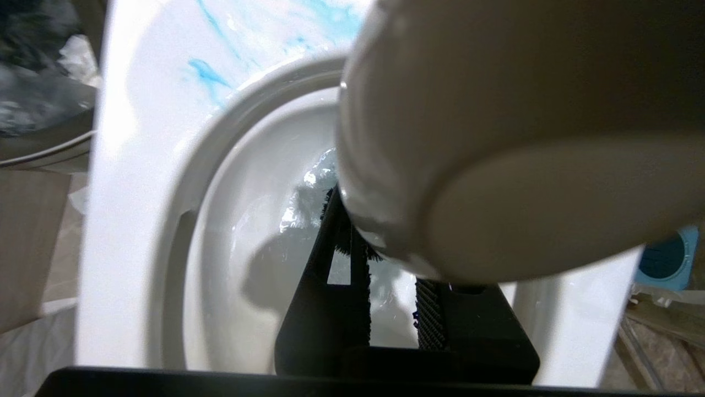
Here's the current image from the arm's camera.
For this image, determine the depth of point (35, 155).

32.8 centimeters

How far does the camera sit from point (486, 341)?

7.5 centimeters

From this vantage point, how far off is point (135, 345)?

22.1 centimeters

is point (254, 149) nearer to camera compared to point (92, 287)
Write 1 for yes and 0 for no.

0

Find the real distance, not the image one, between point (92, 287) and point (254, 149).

14.8 centimeters

